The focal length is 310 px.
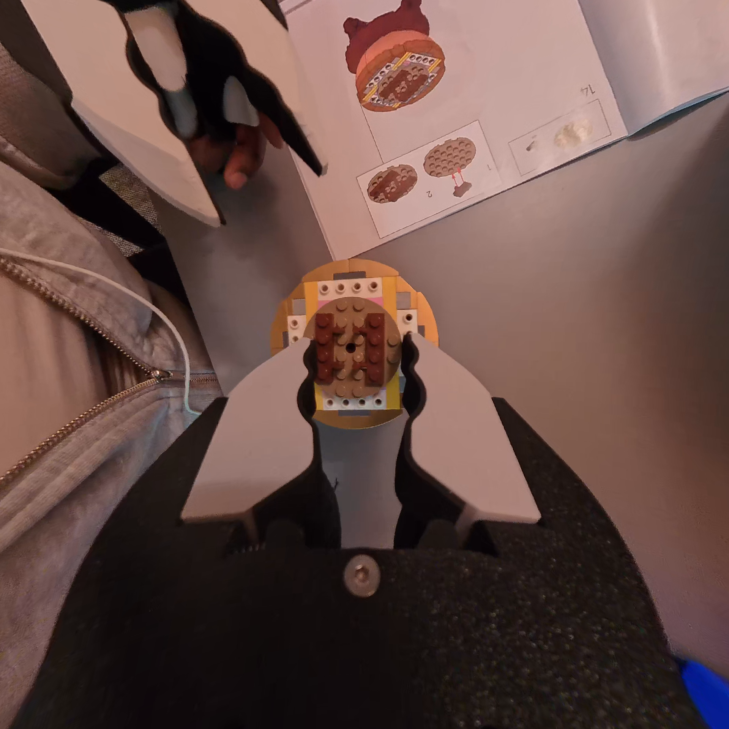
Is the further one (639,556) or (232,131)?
(639,556)

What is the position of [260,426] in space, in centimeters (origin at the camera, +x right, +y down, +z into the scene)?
(-2.8, 1.7, 8.2)

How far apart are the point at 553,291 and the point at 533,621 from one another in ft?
0.655

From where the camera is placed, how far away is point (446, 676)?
0.040m

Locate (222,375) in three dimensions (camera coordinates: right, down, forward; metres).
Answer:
(-0.105, 0.008, 0.226)

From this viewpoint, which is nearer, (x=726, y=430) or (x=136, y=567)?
(x=136, y=567)

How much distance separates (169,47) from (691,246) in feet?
0.983

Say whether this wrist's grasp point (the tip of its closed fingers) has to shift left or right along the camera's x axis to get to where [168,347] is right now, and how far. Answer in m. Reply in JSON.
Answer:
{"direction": "left", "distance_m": 0.138}

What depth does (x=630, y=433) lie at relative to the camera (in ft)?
0.643

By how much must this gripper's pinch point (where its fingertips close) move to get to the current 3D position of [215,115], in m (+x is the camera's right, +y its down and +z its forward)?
(-0.078, -0.123, 0.021)

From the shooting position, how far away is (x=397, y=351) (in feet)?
0.468

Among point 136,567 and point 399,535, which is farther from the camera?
point 399,535

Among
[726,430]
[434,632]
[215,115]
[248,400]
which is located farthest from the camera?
[726,430]

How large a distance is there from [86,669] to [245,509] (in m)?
0.028

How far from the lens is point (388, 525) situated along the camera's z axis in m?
0.218

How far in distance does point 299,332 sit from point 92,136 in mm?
111

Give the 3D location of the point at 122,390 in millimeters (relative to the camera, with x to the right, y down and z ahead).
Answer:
(-146, 15, 184)

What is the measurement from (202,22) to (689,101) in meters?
0.255

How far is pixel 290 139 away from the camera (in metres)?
0.129

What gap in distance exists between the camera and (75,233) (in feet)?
0.587

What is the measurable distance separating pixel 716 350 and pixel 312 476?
0.849ft

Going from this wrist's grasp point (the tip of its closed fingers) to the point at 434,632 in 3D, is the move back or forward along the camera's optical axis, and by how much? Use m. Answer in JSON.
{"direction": "back", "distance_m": 0.100}

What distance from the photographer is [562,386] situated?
7.86 inches

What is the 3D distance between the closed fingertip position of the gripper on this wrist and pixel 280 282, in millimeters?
107

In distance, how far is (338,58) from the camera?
0.204 metres

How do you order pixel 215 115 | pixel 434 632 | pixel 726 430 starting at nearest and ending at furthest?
pixel 434 632, pixel 215 115, pixel 726 430

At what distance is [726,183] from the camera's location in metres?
0.182
